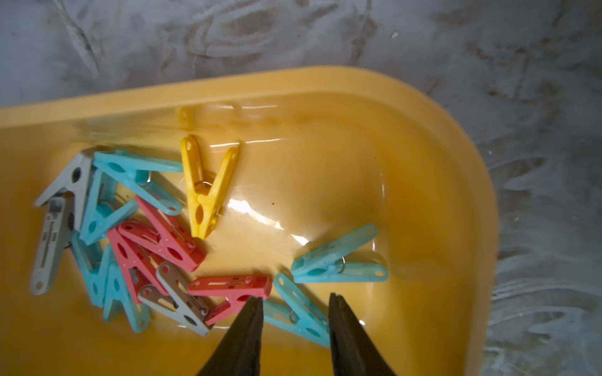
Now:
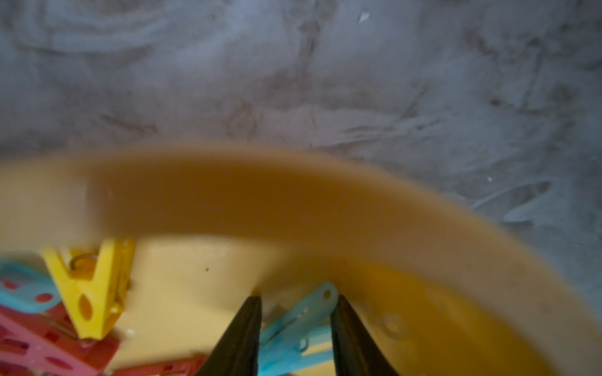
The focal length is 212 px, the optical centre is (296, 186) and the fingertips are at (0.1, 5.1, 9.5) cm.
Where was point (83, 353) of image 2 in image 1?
[189, 251]
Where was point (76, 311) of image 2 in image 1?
[193, 216]
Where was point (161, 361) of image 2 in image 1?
[231, 274]
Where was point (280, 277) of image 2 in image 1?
[327, 212]
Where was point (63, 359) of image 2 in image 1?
[178, 251]
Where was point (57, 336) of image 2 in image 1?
[176, 235]
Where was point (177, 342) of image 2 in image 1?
[244, 260]
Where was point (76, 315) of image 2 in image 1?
[193, 219]
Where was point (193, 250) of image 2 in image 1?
[265, 187]
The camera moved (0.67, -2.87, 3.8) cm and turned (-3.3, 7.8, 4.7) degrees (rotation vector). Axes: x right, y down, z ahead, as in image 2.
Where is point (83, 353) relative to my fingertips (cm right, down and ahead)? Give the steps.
Match in image 1: (189, 251)
Lens distortion: small
Corrected for the turn = (189, 251) rotated by (3.3, -7.8, -4.7) degrees = (158, 253)
Shift in y = 253 - 353 = -100 px
Pixels from centre = 253 - 186 = 67 px
Depth = (focal length * move down - pixels from centre * move ahead) / shift = (212 * (-2.87) - 67 * 3.8) / (-100) = (-608.44 - 254.6) / (-100) = -863.04 / (-100) = 8.6 cm
Right of the camera: about -8.7 cm
Down from the camera: about 6.4 cm
Offset = (right, down, depth) - fingertips = (-8.7, 6.4, 8.6) - (0.1, 5.1, 9.5) = (-8.8, 1.3, -0.9) cm
Would closing now pinch that exact spot? no
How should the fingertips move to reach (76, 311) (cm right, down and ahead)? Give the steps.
Match in image 1: (193, 216)
Lens distortion: small
Corrected for the turn = (193, 216) rotated by (3.3, -7.8, -4.7) degrees = (158, 216)
Shift in y = 216 - 311 = -95 px
Pixels from centre = 216 - 186 = 30 px
Depth = (focal length * move down - pixels from centre * move ahead) / shift = (212 * (-2.87) - 30 * 3.8) / (-95) = (-608.44 - 114) / (-95) = -722.44 / (-95) = 7.6 cm
Right of the camera: about -8.0 cm
Down from the camera: about 4.2 cm
Offset = (right, down, depth) - fingertips = (-8.0, 4.2, 7.6) - (0.1, 5.1, 9.5) = (-8.1, -0.9, -1.9) cm
Would closing now pinch that exact spot? no
